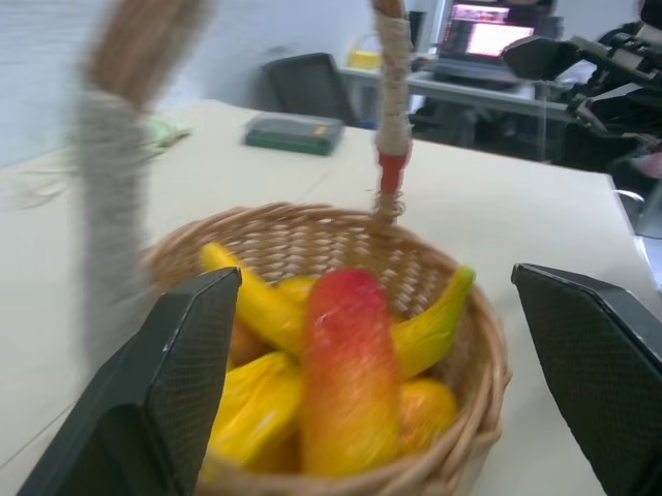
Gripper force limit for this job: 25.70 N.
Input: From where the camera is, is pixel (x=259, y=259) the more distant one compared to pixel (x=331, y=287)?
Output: yes
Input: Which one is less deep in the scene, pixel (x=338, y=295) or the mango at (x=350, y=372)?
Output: The mango at (x=350, y=372).
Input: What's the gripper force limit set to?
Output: 25.70 N
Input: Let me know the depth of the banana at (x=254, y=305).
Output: Approximately 23.0 cm.
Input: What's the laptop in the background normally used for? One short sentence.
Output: It's normally used for computing tasks like writing, coding or browsing.
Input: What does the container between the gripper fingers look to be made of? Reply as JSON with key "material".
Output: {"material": "woven wicker"}
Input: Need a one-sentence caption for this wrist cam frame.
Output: A gripper reaches toward a basket of colorful fruit on a pale table.
